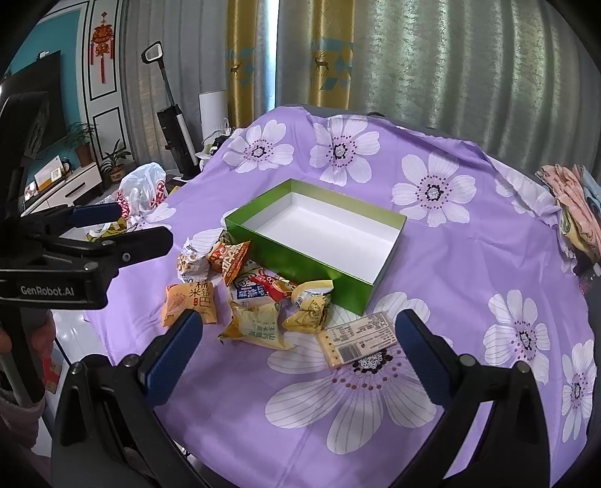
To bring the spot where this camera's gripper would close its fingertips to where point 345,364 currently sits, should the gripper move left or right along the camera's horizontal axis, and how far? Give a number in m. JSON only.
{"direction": "right", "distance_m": 0.052}

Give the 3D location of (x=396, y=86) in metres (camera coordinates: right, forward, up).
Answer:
(0.432, 0.800, 0.721)

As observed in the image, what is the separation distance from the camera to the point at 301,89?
1006mm

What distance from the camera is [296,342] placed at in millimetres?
289

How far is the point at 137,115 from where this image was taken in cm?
152.2

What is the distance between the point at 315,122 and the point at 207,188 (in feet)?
1.22

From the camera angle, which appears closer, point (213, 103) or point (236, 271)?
point (236, 271)

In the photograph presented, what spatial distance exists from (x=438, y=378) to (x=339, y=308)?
27.3 cm

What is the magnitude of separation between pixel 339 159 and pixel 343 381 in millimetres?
599

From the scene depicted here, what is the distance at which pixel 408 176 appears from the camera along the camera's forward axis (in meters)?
0.58

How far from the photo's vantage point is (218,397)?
0.22m

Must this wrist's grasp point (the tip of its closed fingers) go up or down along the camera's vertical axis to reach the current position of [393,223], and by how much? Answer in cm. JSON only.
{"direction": "up", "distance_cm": 8.0}

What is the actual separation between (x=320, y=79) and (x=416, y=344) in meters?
1.14

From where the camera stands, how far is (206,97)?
3.256 ft

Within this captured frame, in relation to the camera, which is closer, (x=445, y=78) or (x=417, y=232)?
(x=417, y=232)

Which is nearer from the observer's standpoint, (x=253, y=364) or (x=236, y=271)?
(x=253, y=364)

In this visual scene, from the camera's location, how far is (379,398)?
0.22 meters

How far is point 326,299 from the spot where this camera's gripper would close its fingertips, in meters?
0.16

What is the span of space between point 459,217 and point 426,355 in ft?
1.87

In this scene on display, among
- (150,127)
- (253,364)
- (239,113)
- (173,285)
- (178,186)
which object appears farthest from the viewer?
(150,127)

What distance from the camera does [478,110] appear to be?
65.7cm

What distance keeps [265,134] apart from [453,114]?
0.83 m

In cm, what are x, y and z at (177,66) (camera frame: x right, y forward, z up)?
(-89.6, 110.0, 129.0)

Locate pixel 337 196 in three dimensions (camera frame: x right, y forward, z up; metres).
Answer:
(0.074, 0.467, 0.100)

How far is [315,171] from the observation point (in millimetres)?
714

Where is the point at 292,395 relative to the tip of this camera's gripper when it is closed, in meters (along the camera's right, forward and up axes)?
(-0.012, 0.099, -0.139)

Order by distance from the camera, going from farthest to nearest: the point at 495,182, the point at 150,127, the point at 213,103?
1. the point at 150,127
2. the point at 213,103
3. the point at 495,182
